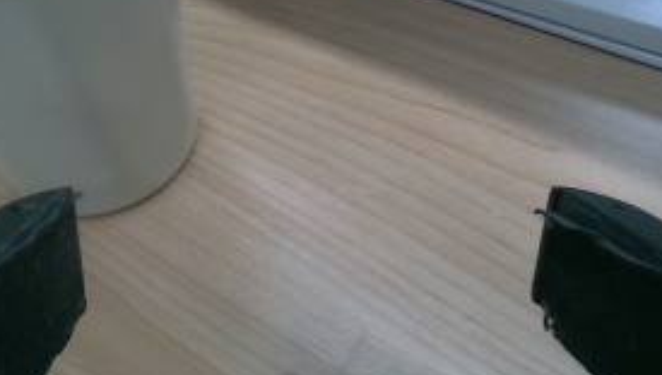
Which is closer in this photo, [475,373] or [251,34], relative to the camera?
[475,373]

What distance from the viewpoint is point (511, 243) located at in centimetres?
16.0

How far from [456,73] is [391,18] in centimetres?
4.1

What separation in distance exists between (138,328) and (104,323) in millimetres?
10

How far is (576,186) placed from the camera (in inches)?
6.79

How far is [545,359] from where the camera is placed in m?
0.141

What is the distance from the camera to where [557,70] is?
0.664ft

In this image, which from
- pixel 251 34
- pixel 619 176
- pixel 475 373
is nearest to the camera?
pixel 475 373

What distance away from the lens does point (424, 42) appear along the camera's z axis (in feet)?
0.698

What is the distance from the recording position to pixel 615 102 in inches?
7.60

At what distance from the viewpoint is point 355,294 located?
0.492 ft

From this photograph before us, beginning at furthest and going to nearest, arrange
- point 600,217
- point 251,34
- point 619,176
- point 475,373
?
1. point 251,34
2. point 619,176
3. point 475,373
4. point 600,217

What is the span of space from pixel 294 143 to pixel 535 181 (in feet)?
0.256

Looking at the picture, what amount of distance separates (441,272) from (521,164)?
0.049 m

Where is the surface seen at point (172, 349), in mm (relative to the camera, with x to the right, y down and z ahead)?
(-43, 44, 139)

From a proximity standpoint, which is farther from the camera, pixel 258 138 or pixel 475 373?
pixel 258 138

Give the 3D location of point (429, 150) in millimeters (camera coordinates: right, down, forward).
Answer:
(32, -13, 180)

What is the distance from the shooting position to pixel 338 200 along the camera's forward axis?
0.168 metres

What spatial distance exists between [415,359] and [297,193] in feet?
0.201

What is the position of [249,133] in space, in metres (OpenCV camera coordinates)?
(-0.029, -0.019, 0.184)

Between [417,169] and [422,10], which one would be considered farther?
[422,10]

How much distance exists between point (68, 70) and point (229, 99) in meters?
0.084

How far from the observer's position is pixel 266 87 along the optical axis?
0.198 m
